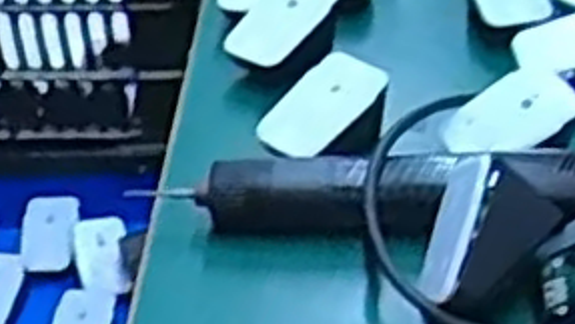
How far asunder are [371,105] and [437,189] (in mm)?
75

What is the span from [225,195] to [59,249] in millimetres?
432

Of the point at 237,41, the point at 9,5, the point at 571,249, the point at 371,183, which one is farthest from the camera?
the point at 9,5

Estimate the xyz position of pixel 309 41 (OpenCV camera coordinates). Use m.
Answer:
(0.013, -0.070, 0.708)

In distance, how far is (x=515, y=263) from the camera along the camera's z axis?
0.536 meters

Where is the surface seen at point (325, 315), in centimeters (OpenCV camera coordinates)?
(1.8, 7.1, 56.3)

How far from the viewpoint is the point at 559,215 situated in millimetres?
554

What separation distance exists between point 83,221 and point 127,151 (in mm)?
68

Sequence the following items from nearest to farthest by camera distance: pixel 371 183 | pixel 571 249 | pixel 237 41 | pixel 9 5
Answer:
pixel 571 249
pixel 371 183
pixel 237 41
pixel 9 5

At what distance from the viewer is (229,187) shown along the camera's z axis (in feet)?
1.952

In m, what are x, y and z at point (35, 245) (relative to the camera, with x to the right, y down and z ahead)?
(-0.207, 0.068, 1.013)

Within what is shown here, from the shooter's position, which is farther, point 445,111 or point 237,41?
point 237,41

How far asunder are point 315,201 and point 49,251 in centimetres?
45.9

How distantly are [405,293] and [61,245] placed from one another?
1.680ft

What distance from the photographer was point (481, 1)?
0.737m

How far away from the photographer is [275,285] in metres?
0.584

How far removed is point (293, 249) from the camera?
59.4 centimetres

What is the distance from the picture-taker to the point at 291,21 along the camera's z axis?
0.719 m

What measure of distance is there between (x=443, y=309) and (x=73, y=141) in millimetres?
552

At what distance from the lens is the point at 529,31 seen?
2.264 feet

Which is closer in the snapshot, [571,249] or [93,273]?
[571,249]

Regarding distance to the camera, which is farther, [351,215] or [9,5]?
[9,5]

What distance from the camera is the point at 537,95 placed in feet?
1.989
